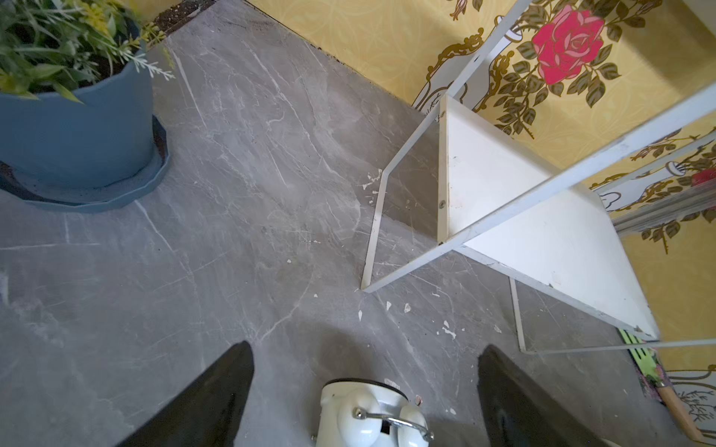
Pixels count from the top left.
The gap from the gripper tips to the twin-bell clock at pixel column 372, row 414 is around 5 inches.
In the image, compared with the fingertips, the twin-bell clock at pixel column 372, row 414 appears lower.
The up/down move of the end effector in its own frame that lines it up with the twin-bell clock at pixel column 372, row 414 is 4 inches down.
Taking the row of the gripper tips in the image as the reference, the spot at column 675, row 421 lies below it.
